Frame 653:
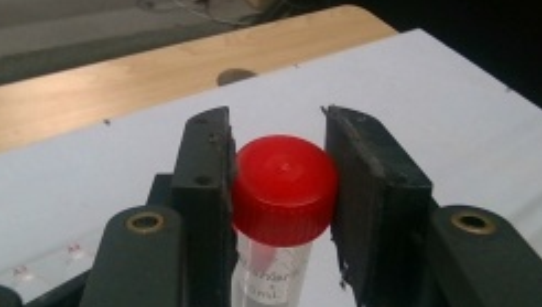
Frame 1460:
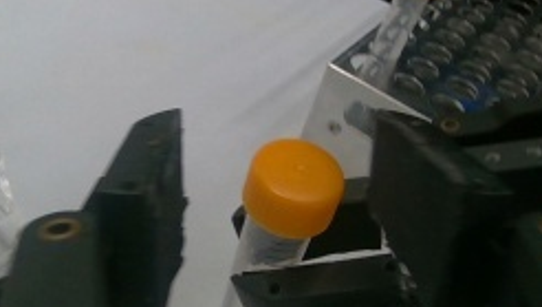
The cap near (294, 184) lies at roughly four inches from the camera.
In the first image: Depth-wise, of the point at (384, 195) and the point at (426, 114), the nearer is the point at (384, 195).
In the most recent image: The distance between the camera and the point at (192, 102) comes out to thirteen inches.
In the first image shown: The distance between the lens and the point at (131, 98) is seventeen inches.
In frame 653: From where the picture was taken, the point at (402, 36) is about twenty-two inches away.
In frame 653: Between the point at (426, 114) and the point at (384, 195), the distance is sixteen inches.
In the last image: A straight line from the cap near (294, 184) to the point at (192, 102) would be nine inches long.
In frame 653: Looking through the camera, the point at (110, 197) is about thirteen inches away.
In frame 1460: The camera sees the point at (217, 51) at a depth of fifteen inches.
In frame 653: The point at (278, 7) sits sixty-three inches from the camera.
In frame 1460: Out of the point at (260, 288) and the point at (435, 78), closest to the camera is the point at (260, 288).
